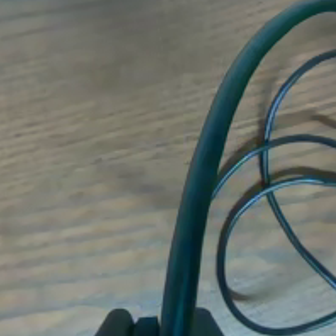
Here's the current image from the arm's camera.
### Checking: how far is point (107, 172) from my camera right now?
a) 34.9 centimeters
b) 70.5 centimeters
a) 34.9 centimeters

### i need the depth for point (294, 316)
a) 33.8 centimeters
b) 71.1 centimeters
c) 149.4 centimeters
a) 33.8 centimeters

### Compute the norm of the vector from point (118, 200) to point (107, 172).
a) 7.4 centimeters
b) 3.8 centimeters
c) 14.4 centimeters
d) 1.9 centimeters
d) 1.9 centimeters

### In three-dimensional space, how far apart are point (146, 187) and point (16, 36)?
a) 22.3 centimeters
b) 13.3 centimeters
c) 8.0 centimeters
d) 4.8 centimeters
b) 13.3 centimeters

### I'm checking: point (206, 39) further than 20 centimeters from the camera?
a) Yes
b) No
a) Yes

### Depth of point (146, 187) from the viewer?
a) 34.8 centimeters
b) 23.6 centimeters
a) 34.8 centimeters

